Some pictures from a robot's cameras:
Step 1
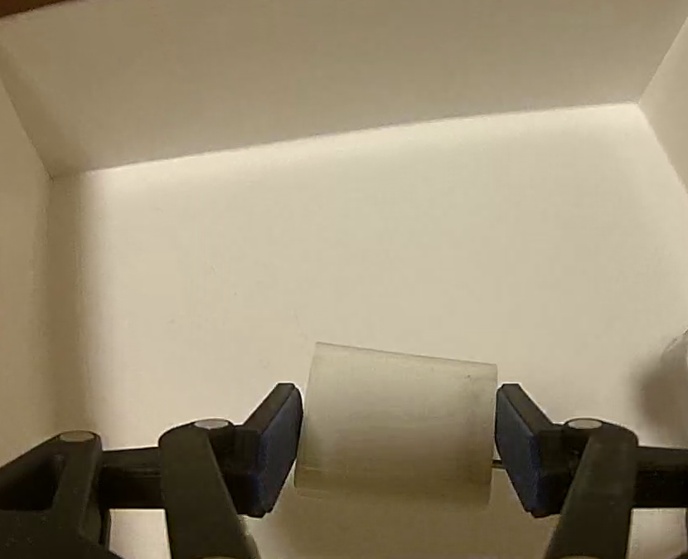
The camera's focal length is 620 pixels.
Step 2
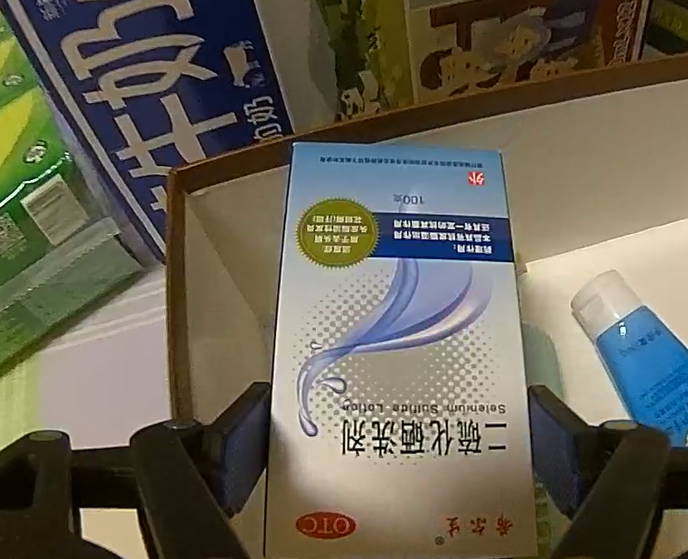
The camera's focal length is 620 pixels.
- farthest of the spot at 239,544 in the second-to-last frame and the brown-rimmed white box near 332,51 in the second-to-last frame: brown-rimmed white box near 332,51 in the second-to-last frame
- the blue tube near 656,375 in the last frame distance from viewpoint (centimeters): 22.6
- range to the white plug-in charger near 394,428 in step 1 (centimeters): 14.1
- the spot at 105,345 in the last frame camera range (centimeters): 30.7
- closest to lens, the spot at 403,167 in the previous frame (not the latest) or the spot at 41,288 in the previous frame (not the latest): spot at 41,288 in the previous frame (not the latest)
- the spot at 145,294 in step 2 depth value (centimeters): 32.0
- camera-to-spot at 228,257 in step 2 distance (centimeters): 24.1
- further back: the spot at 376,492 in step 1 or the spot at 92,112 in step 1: spot at 92,112 in step 1
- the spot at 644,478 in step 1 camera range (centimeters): 8.5
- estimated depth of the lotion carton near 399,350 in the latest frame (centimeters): 12.8
